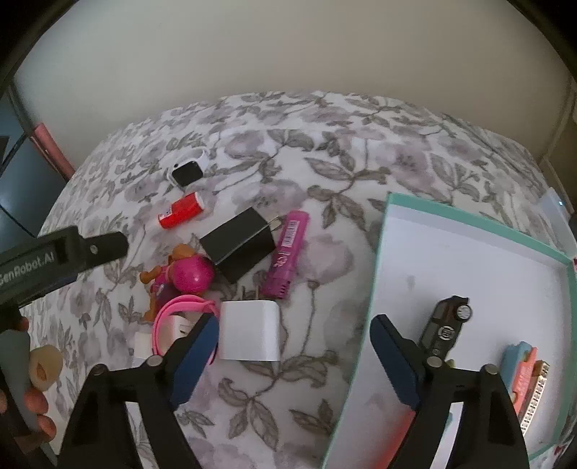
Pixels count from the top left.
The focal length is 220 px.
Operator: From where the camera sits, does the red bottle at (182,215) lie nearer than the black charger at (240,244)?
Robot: no
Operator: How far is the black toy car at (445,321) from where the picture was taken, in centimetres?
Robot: 11.8 centimetres
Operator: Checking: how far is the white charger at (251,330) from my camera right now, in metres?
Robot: 0.140 metres
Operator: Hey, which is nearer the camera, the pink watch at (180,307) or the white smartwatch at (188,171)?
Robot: the pink watch
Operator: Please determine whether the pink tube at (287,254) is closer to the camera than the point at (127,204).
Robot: yes
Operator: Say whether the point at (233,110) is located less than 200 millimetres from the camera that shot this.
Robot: no
